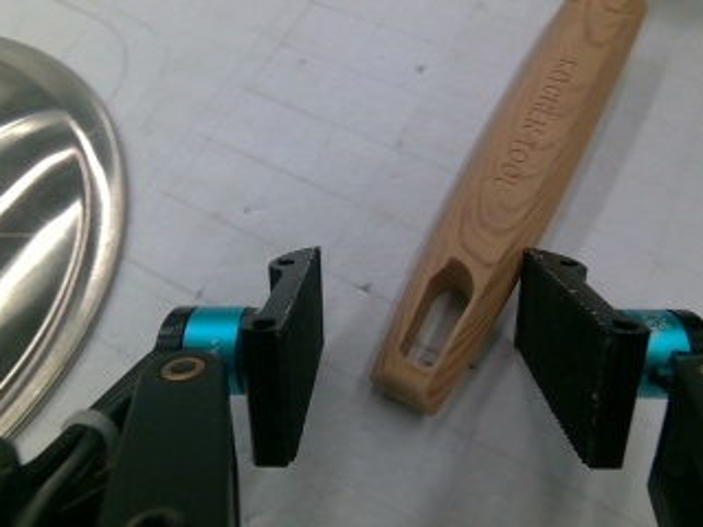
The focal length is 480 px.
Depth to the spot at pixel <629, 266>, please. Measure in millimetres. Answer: It's 113 millimetres away.
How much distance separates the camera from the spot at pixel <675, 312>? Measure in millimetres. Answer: 73 millimetres.
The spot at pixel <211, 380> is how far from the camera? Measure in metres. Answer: Estimated at 0.063 metres.
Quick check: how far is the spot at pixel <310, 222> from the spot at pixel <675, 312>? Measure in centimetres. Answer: Best guess: 8.2 centimetres.
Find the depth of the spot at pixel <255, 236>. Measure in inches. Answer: Depth: 4.9 inches.
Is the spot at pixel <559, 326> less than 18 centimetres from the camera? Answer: yes
